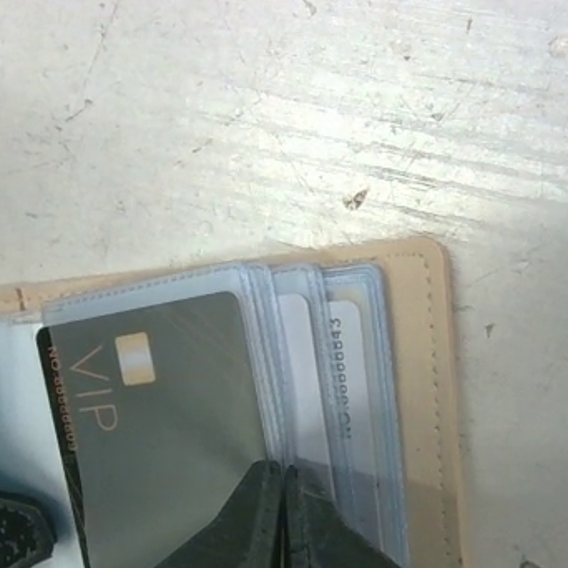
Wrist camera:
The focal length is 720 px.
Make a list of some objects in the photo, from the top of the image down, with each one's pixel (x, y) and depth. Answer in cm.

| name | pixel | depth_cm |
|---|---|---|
| white card | [347, 354] | 14.9 |
| white card | [311, 442] | 15.3 |

